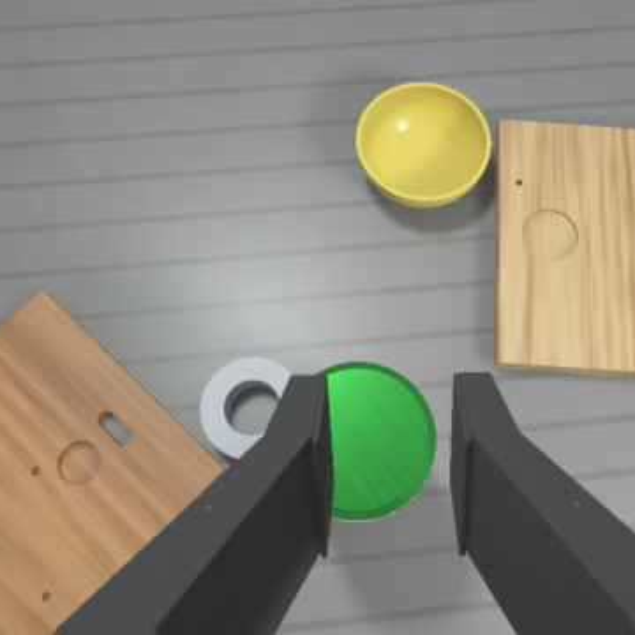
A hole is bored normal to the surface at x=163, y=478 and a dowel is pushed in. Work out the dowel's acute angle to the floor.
90 deg

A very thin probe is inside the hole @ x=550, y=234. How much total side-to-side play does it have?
3.6 centimetres

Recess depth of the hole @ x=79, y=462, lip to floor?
0.6 centimetres

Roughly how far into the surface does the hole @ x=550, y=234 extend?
0.4 centimetres

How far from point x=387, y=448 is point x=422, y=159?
23.5 centimetres

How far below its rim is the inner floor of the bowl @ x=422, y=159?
2.7 centimetres

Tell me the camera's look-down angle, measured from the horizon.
72 deg

